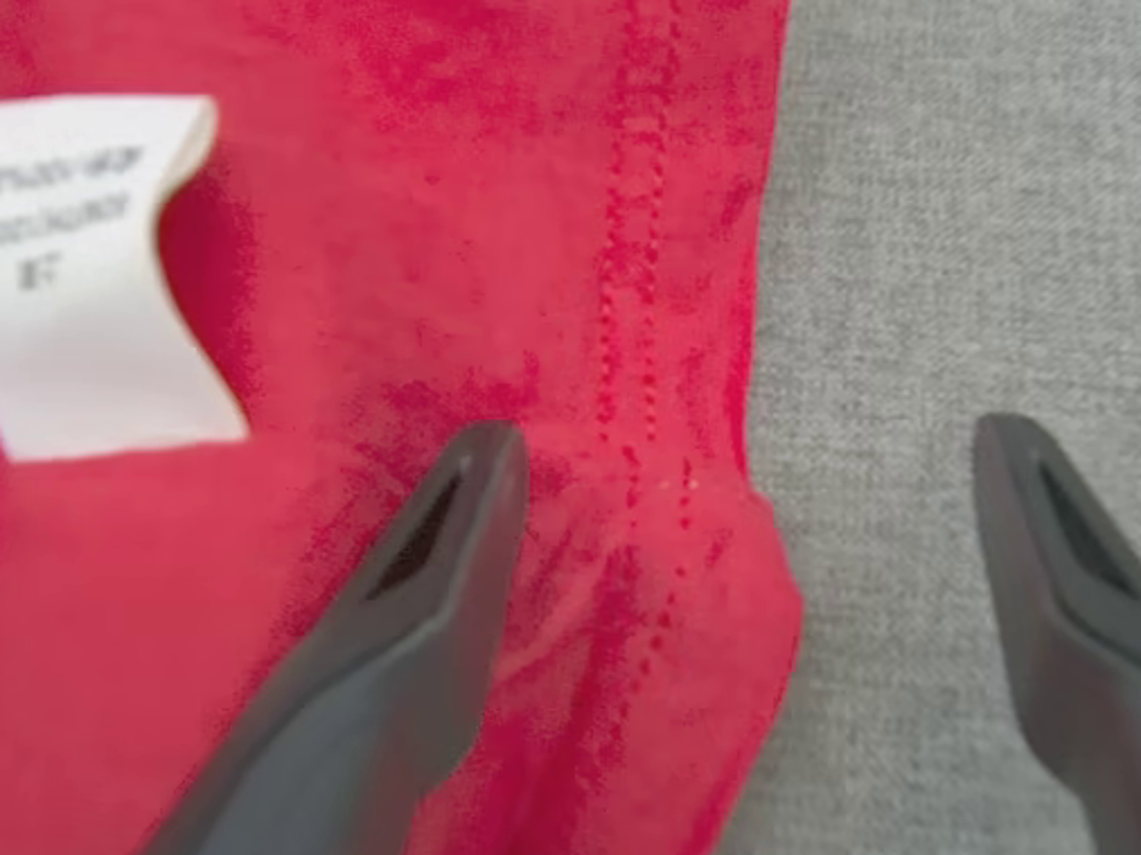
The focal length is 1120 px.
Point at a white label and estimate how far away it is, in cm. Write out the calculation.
Pixel: (64, 165)
Endpoints: (68, 96), (104, 453)
Apparent size = √((104 - 68)² + (453 - 96)²) = 359 px
True size ≈ 3.0 cm
Depth = focal length × true size / apparent size = 1120 × 3.0 / 359 = 9.4 cm
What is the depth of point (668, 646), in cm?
10.1
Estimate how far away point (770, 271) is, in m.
0.13
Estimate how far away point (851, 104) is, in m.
0.14
